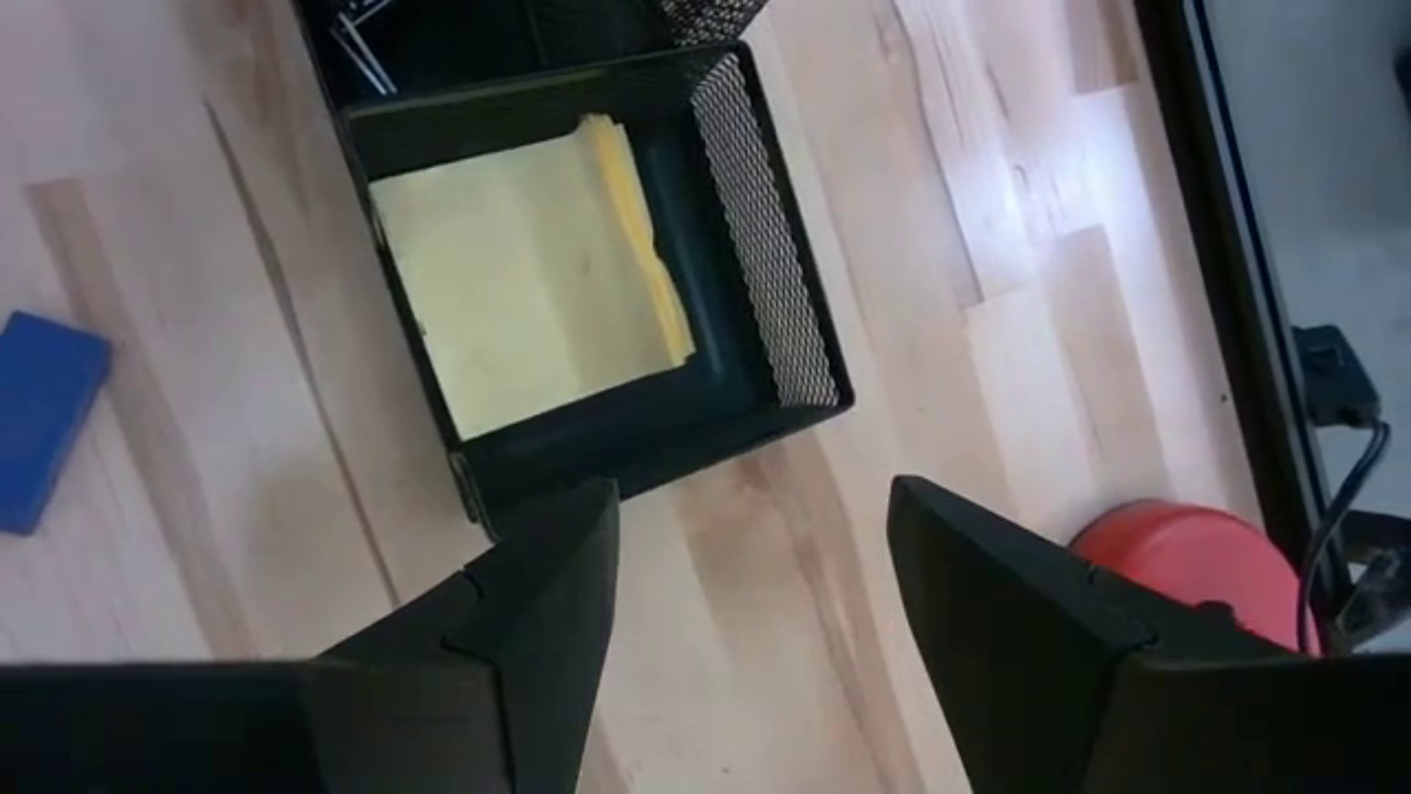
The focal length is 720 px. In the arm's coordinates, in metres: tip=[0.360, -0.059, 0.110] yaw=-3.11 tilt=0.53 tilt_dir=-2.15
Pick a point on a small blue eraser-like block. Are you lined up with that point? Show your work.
Small blue eraser-like block: at (56, 360)
Going straight down, the gripper lands at: (612, 479)
Error right in the picture ≈ -0.137 m
Error up in the picture ≈ 0.030 m
Picture right, in the arm's axes = (cos(yaw), sin(yaw)) = (cos(-3.11), sin(-3.11)) = (-1.000, -0.032)
Picture up, in the arm's axes = (-sin(yaw), cos(yaw)) = (0.032, -1.000)
Move = error right × picture right + error up × picture up = -0.137 × (-1.000, -0.032) + 0.030 × (0.032, -1.000) = (0.138, -0.026) m
New position = tip + move = (0.360, -0.059) + (0.138, -0.026) = (0.498, -0.085) m
Distance to move = √(0.138² + (-0.026)²) = 0.140 m
Lined up (within 0.02 m)? 0.140 ≥ 0.02, so no
